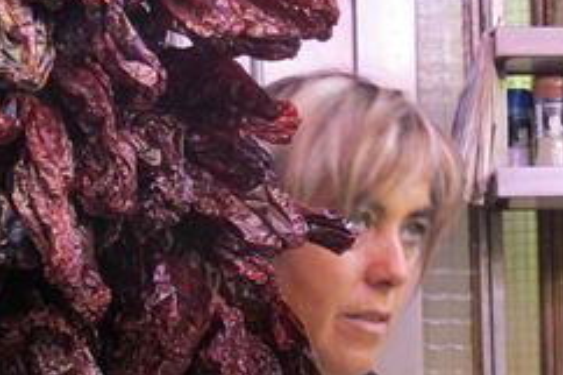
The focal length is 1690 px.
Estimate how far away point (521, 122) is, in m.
2.04
